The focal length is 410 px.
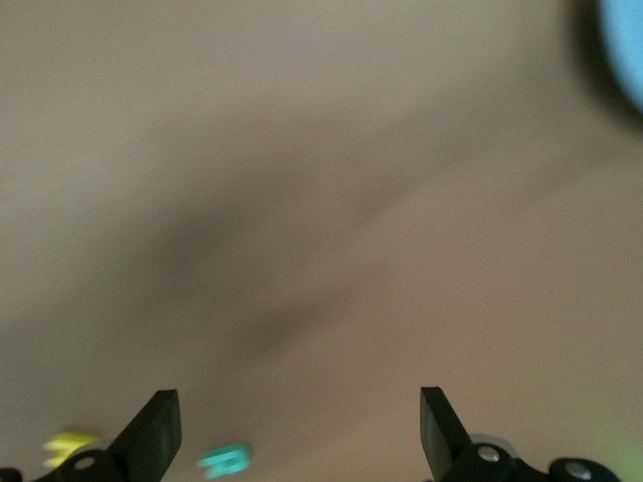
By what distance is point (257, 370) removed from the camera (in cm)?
32.0

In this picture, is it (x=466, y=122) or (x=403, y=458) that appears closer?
(x=466, y=122)

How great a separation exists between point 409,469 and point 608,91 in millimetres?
343

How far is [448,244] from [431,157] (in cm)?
6.3

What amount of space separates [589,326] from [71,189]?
0.388m

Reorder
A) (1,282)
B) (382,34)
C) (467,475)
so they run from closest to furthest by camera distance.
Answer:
(467,475)
(382,34)
(1,282)

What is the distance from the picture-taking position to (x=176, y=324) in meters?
0.300

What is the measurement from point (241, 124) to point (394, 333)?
0.187m

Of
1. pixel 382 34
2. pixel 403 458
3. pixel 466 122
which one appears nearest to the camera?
pixel 382 34

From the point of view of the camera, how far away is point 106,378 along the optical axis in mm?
317

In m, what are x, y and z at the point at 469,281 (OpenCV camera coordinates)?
(0.108, 0.029, 0.296)

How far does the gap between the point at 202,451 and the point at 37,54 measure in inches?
12.50

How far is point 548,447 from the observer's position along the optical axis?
0.368 meters

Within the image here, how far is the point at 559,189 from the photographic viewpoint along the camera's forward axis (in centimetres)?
27.1

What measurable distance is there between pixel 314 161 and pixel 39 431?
0.318 meters

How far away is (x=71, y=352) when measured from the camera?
30.6 cm

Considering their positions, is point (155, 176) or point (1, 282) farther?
point (1, 282)

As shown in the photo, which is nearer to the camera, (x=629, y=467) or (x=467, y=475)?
(x=467, y=475)

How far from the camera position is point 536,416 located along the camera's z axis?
35.2 cm

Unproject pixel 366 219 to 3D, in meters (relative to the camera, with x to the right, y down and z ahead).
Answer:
(0.031, -0.014, 0.274)

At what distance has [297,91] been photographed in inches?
9.48

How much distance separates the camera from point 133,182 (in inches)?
10.16

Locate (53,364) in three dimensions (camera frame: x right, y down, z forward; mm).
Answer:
(-204, 94, 310)
